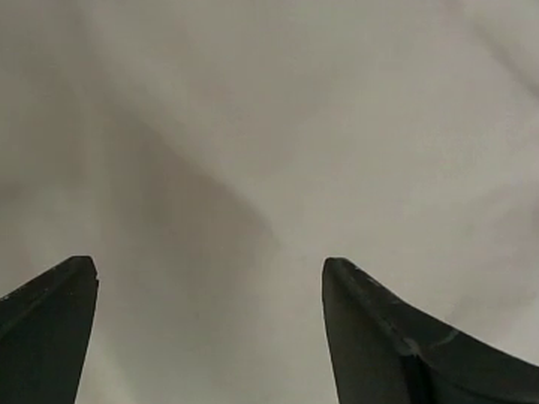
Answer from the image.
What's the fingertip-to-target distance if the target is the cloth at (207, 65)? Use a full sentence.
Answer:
The cloth at (207, 65) is located 90 mm from the end effector's fingertips.
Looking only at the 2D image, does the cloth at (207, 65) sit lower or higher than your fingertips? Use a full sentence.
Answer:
In the 2D image, the cloth at (207, 65) appears higher than the fingertips.
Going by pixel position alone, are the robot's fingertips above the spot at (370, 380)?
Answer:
Yes.
